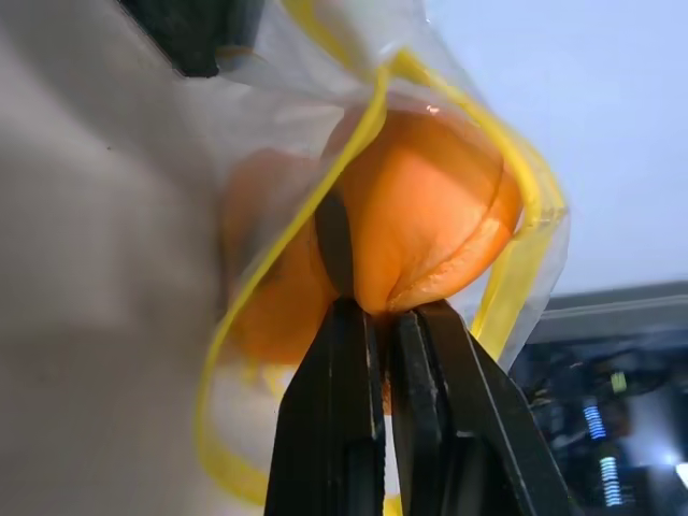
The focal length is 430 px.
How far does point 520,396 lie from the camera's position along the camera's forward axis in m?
0.066

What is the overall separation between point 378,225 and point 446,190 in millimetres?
14

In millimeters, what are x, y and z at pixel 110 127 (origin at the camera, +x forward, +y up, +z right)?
(109, 34, -59)

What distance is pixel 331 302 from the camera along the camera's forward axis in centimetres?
8.5

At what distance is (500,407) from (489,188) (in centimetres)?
3.8

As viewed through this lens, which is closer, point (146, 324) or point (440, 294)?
point (440, 294)

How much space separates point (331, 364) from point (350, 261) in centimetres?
2.1

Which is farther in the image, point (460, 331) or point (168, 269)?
point (168, 269)

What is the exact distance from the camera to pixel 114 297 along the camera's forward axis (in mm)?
99

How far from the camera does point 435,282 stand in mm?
77

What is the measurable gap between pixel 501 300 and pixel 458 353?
0.036 m

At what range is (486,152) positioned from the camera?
0.077m

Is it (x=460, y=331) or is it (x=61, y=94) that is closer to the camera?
(x=460, y=331)

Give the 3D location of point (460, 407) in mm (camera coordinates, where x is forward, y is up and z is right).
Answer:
(62, -22, 18)

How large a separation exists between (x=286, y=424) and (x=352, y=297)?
0.028 m

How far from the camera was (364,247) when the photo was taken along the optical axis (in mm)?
78

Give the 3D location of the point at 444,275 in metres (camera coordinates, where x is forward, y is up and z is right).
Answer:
(0.076, -0.003, 0.019)

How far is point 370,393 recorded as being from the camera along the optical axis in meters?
0.064

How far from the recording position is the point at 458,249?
3.01 inches

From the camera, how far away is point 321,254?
3.40 inches

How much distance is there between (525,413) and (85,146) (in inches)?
4.32
